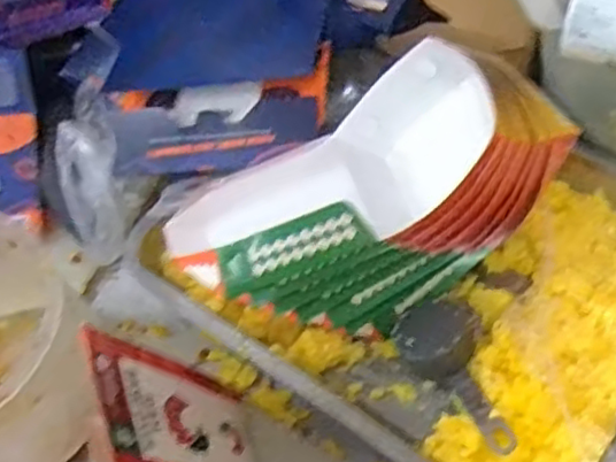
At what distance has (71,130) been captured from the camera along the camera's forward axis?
2.020ft

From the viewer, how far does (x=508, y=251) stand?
1.906 feet

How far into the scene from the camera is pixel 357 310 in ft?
1.808

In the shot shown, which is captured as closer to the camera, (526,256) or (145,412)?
(145,412)

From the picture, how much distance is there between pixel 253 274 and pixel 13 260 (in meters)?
0.198

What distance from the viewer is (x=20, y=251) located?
0.578 m

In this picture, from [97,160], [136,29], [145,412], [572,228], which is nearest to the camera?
[145,412]

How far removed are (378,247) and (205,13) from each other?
298mm

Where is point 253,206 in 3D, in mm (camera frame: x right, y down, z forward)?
(-38, -17, 547)

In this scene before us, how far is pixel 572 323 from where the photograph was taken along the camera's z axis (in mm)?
512

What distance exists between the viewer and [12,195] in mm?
666

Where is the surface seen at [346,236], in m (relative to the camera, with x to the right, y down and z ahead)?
(0.027, 0.004, 0.500)

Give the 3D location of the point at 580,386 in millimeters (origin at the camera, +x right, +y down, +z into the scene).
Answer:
(185, 105, 481)

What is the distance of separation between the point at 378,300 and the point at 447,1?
0.840 ft

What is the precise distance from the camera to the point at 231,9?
0.675m

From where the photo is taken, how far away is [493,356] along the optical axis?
0.505 m

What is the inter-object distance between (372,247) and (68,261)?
27.3 centimetres

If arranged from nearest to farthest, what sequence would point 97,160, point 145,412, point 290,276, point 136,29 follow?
1. point 145,412
2. point 290,276
3. point 97,160
4. point 136,29

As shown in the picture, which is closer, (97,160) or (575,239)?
(575,239)

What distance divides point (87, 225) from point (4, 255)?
7.8cm

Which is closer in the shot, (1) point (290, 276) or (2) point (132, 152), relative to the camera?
(1) point (290, 276)

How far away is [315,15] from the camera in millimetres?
668

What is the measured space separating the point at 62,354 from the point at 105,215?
0.173 metres
